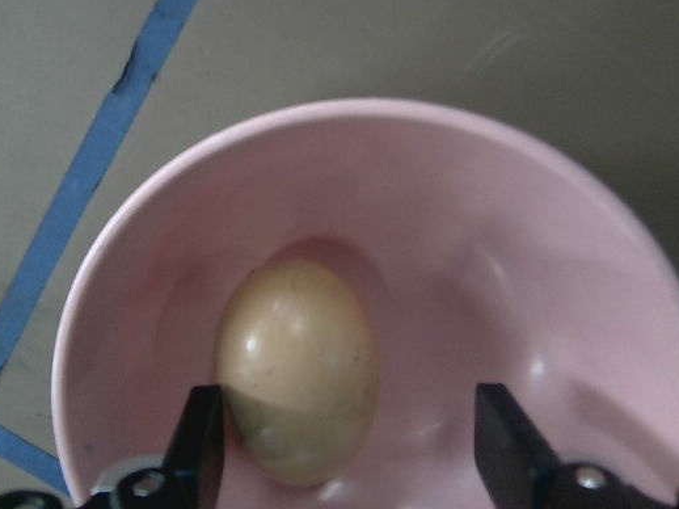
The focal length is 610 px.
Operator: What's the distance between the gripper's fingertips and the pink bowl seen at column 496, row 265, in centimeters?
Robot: 5.5 cm
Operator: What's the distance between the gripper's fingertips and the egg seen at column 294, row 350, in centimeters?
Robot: 2.9 cm
